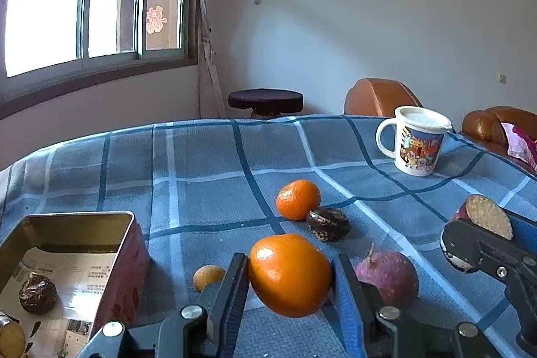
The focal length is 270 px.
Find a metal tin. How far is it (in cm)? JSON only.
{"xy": [114, 232], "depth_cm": 20.9}
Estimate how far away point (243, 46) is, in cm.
231.2
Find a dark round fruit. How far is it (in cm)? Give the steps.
Position in the image: (327, 224)
Edge pixels: (318, 207), (338, 239)
Size in the image = sqrt((338 - 318)^2 + (239 - 207)^2) = 38 px
True size: about 3.6 cm
Depth = focal length * true size / size in the image = 270 * 3.6 / 38 = 25.6 cm
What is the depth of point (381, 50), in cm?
214.5
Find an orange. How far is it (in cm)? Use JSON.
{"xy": [288, 271], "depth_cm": 10.3}
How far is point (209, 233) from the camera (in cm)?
25.9
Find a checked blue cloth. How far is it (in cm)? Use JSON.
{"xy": [200, 186], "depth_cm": 33.4}
